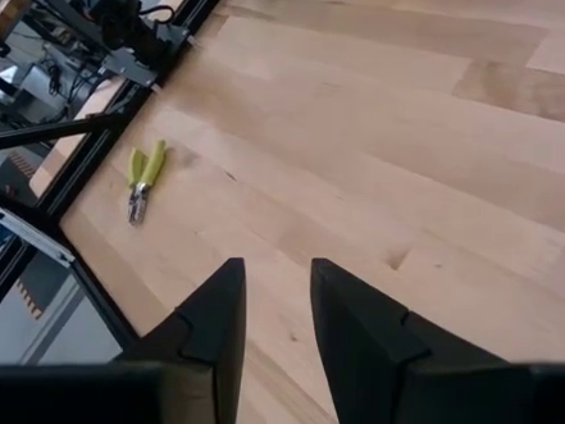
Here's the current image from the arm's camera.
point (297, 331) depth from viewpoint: 42 centimetres
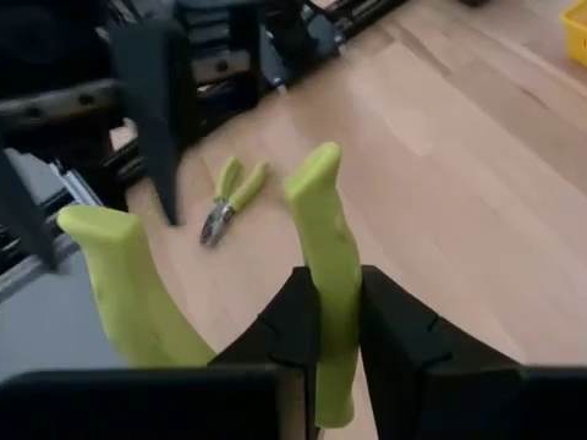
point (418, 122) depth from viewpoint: 48 centimetres
